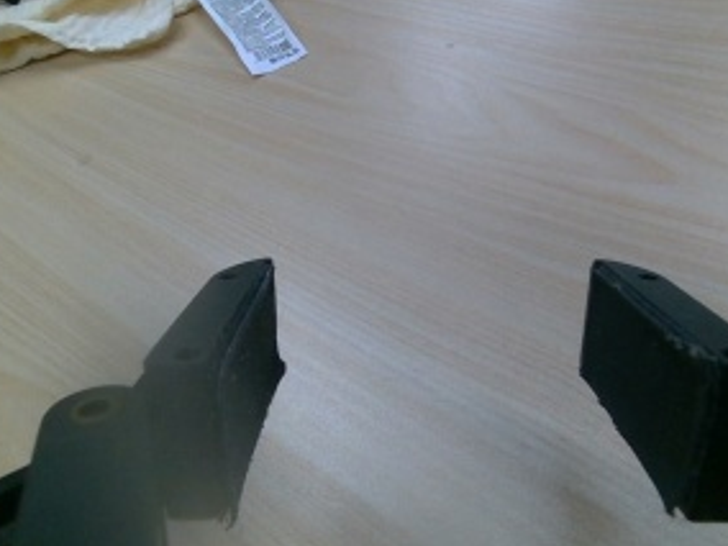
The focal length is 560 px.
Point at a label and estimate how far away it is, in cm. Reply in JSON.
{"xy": [249, 21], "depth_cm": 27.3}
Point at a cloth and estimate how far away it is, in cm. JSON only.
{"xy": [32, 6], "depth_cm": 29.9}
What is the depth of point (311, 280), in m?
0.17
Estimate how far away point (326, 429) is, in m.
0.14
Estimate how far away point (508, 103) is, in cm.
20.8
